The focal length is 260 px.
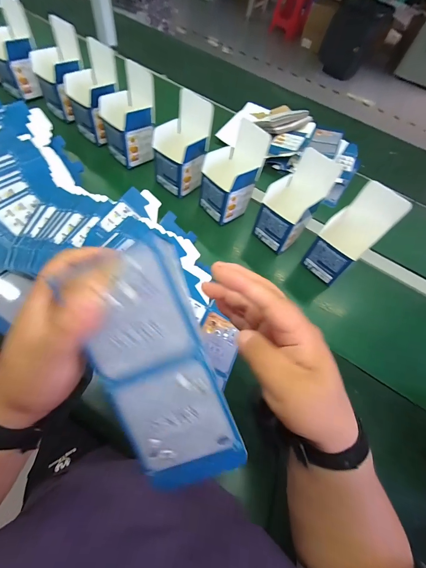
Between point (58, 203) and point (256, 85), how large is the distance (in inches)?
29.77

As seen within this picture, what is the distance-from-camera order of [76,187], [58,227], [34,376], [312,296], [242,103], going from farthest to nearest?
[242,103] → [312,296] → [76,187] → [58,227] → [34,376]

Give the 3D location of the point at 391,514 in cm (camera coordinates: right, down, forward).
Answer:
(17.6, 22.6, 25.3)

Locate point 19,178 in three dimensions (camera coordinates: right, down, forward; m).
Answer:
(-0.319, -0.174, 0.426)

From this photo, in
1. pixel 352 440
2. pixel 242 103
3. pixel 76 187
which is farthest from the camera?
pixel 242 103

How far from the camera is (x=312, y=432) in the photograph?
19.5 centimetres

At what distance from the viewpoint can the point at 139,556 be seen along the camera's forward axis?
8.60 inches

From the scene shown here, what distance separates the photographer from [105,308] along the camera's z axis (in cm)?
18.1

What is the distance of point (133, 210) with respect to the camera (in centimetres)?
47.7

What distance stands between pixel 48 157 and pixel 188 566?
1.930 feet

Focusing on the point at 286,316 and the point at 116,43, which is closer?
the point at 286,316

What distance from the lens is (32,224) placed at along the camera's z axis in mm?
416

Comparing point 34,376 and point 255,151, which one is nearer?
point 34,376

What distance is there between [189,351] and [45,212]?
39.3 centimetres

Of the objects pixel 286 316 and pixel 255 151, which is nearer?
pixel 286 316

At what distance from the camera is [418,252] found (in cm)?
88.5

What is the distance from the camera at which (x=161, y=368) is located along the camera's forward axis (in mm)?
187

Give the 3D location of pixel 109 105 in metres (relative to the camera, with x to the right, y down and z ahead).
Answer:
(-0.235, -0.404, 0.585)

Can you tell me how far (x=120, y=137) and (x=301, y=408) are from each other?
25.01 inches

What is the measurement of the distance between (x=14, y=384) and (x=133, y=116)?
571 mm

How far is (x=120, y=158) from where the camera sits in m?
0.629

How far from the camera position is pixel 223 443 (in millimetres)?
192

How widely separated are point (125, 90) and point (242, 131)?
0.998ft
